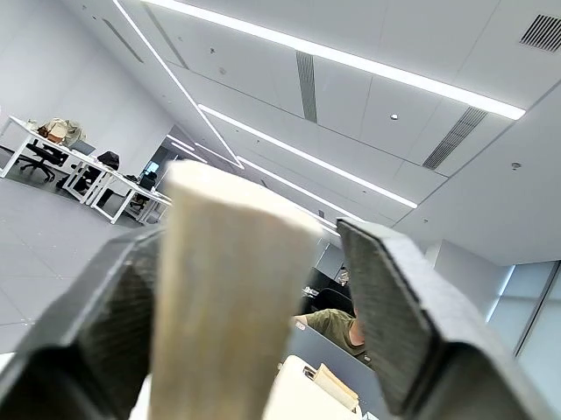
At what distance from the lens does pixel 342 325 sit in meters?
1.302

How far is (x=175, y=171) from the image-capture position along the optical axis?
2.44 inches

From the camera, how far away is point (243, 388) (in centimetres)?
6.7

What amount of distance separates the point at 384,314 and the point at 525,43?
7.097 ft

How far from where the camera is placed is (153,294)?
0.068 m

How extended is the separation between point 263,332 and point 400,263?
0.037 metres

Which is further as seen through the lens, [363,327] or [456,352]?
[363,327]

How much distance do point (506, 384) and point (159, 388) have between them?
0.072 metres

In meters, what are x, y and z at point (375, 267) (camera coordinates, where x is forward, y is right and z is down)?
(0.068, 0.026, 0.013)

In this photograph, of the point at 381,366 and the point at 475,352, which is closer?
the point at 475,352

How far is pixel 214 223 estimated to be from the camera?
59 millimetres

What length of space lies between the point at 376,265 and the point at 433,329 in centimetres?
1.8

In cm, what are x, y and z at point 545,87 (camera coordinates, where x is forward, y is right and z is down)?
(155.9, 162.9, -77.6)

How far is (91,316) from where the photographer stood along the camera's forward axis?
0.053 meters

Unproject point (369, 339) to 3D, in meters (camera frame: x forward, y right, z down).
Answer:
(0.075, 0.027, 0.035)

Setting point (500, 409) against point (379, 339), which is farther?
point (379, 339)

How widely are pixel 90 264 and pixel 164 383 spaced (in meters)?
0.033

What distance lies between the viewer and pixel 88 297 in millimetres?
55

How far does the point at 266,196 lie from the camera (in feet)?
0.227

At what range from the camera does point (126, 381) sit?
2.42 inches

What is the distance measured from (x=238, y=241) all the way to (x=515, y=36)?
2164mm
